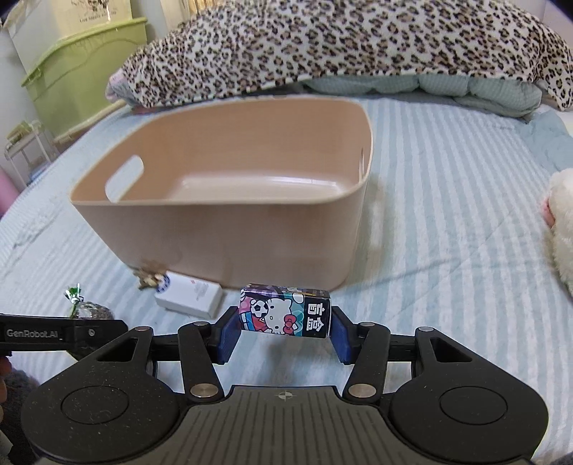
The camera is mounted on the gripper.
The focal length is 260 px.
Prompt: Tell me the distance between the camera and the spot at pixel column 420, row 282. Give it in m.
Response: About 0.215 meters

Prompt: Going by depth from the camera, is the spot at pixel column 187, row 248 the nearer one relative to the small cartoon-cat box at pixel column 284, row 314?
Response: No

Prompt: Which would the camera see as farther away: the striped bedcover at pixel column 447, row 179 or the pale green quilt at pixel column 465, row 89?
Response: The pale green quilt

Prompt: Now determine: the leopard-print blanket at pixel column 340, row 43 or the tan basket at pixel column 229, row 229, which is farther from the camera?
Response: The leopard-print blanket

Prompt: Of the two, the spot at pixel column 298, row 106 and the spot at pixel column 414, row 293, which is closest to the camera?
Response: The spot at pixel column 414, row 293

